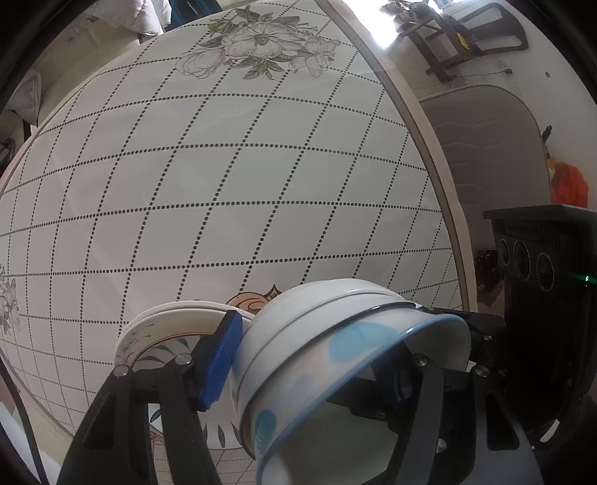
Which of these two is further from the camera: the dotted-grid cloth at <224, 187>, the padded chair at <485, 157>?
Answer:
padded chair
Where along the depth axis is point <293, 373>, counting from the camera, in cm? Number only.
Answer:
7.5
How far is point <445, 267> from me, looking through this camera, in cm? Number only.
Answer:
31.5
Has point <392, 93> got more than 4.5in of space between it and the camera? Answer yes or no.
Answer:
Yes.
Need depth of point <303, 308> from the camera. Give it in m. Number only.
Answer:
0.107
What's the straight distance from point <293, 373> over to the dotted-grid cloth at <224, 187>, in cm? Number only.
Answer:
17.6
